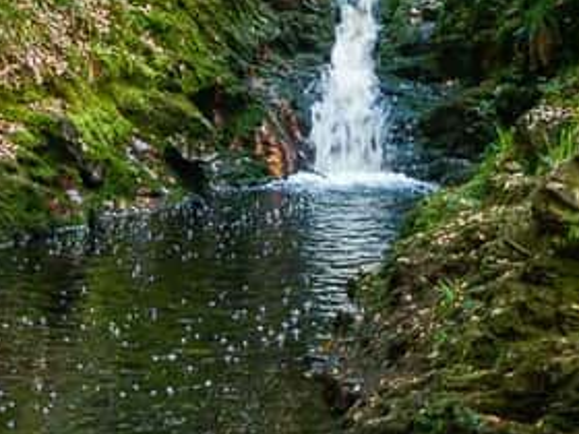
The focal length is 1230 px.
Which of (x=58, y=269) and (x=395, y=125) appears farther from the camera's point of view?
(x=395, y=125)

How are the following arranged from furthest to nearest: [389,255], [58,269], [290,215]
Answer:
[290,215] > [58,269] > [389,255]

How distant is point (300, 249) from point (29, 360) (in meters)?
4.92

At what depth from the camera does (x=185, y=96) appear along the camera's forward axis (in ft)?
60.3

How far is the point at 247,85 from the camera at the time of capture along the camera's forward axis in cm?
1999

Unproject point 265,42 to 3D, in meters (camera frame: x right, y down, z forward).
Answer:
(-0.41, -3.04, 21.28)

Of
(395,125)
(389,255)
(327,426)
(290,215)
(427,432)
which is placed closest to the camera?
(427,432)

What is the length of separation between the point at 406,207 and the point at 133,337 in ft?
23.6

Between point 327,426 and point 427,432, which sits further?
point 327,426

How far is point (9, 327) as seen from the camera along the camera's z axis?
396 inches

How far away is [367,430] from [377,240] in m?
7.06

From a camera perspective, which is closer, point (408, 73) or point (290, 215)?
point (290, 215)

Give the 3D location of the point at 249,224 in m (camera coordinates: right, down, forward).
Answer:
(-0.50, 0.09, 15.16)

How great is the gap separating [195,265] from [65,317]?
2.43m

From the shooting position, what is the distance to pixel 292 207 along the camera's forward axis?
16540 mm

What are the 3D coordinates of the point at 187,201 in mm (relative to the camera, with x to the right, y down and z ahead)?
(-1378, -212, 16587)

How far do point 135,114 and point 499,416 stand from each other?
11.6 metres

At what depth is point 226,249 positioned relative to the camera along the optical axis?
1361cm

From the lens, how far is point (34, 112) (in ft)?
49.6

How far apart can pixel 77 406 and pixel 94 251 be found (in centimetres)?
519

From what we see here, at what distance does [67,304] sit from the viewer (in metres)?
10.9

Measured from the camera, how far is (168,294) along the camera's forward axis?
11.4 metres

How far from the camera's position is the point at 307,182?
18.8 metres
